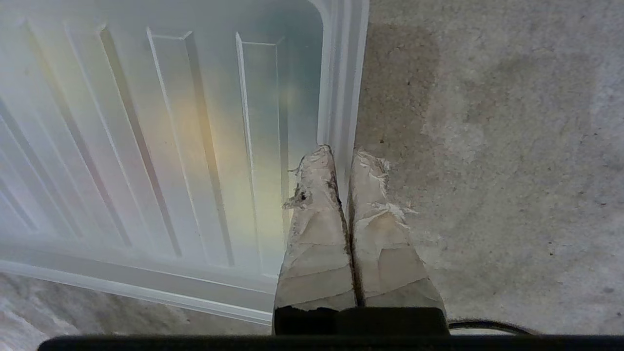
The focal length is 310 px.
What's the z-distance of the lid at x=146, y=136 from the camera?
213 mm.
What's the z-distance of pixel x=555, y=43 from the camera?
143 mm.
What's the z-distance of pixel x=509, y=281 from the camera?
230 mm.
